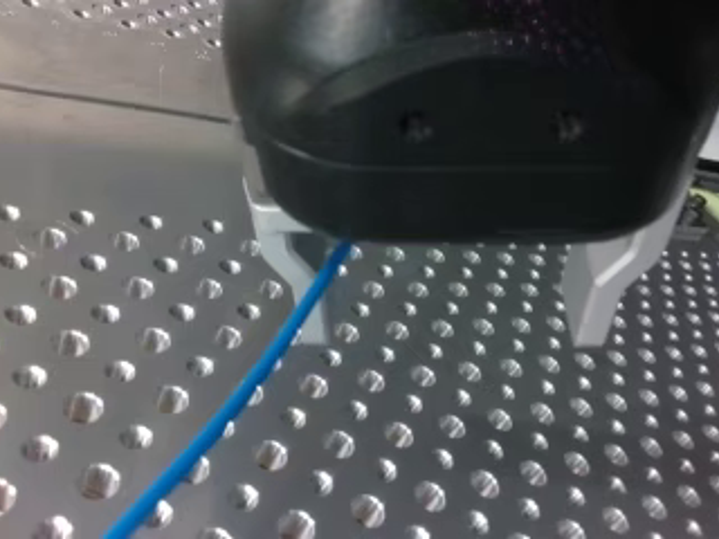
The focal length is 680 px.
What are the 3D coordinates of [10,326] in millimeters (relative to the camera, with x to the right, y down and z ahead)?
(-85, 14, 172)

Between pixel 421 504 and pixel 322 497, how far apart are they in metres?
0.028

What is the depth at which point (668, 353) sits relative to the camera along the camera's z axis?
0.289m

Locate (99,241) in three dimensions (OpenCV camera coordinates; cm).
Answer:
(-7.6, -0.8, 20.6)

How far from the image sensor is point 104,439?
0.158 m

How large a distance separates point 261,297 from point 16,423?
0.261 feet

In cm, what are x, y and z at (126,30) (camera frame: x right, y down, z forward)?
(-10.2, -10.6, 31.4)

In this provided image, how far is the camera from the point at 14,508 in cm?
13.9

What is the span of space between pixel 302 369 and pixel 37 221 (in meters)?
0.087

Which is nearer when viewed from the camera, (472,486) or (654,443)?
(472,486)

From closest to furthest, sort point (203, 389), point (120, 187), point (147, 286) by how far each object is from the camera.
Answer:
1. point (203, 389)
2. point (147, 286)
3. point (120, 187)

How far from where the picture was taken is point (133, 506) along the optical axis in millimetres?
146

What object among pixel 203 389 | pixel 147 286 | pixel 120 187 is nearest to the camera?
pixel 203 389

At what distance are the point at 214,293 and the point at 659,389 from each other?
0.177 m

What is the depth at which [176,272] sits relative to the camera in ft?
0.685

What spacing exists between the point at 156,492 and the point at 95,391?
34 millimetres

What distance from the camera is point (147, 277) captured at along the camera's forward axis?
0.664ft

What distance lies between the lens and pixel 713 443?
251 millimetres

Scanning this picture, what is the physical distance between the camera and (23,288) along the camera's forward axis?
18.2 cm

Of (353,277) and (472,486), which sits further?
(353,277)

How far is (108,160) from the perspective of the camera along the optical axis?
0.779 feet

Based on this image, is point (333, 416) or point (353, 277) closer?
point (333, 416)
